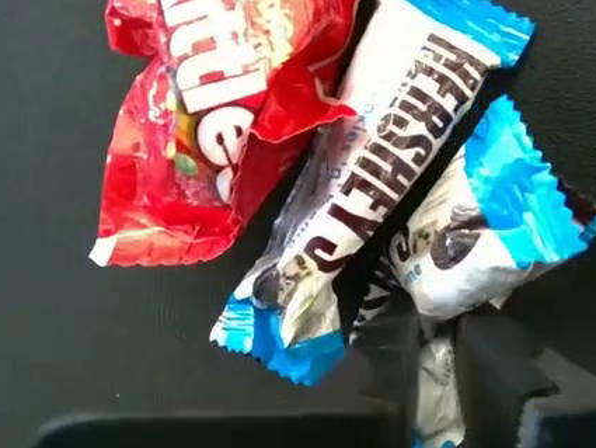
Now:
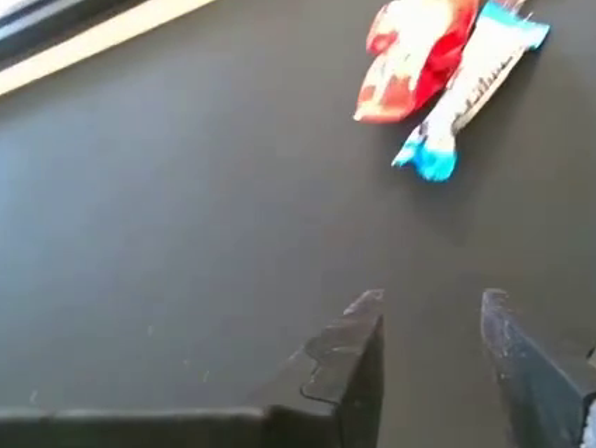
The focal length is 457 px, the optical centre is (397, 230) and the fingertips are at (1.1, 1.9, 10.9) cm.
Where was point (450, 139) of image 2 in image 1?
[327, 304]
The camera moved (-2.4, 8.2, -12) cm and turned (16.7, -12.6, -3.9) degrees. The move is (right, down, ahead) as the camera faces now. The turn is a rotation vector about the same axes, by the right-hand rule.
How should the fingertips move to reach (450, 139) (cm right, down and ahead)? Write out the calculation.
Match in image 1: (327, 304)
Lens distortion: small
Corrected for the turn = (327, 304) rotated by (-16.7, 12.6, 3.9) degrees = (417, 449)
Shift in y = 449 − 139 = 310 px
Pixels from centre = 449 − 230 = 219 px
Depth = (focal length × move down − pixels from centre × move ahead) / shift = (457 × 8.2 − 219 × (-12)) / 310 = (3747.4 − (-2628)) / 310 = 6375.4 / 310 = 20.6 cm
Right of the camera = (x − centre x) × depth / focal length = (450 − 397) × 20.6 / 457 = 2.4 cm
Down from the camera = (y − centre y) × depth / focal length = (139 − 230) × 20.6 / 457 = -4.1 cm
From the fingertips = (right, down, depth) − fingertips = (2.4, -4.1, 20.6) − (1.1, 1.9, 10.9) = (1.3, -6.0, 9.7) cm
Between the fingers? no
